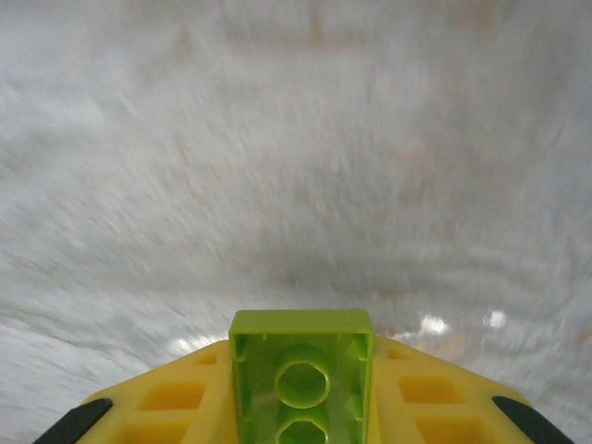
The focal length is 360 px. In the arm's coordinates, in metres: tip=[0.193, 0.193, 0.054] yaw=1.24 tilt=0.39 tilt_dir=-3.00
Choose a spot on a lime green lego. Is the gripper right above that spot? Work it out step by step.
Lime green lego: pixel (301, 361)
Where the gripper would land: (301, 359)
Offset right in the picture ≈ 0.003 m
Offset up in the picture ≈ 0.007 m
Picture right, in the arm's axes = (cos(yaw), sin(yaw)) = (cos(1.24), sin(1.24)) = (0.325, 0.946)
Picture up, in the arm's axes = (-sin(yaw), cos(yaw)) = (-0.946, 0.325)
Move = offset right × picture right + offset up × picture up = 0.003 × (0.325, 0.946) + 0.007 × (-0.946, 0.325) = (-0.006, 0.005) m
Goal = tip + move = (0.193, 0.193) + (-0.006, 0.005) = (0.187, 0.198) m
Length of the move = √((-0.006)² + 0.005²) = 0.008 m
Lined up (within 0.02 m)? 0.008 < 0.02, so yes
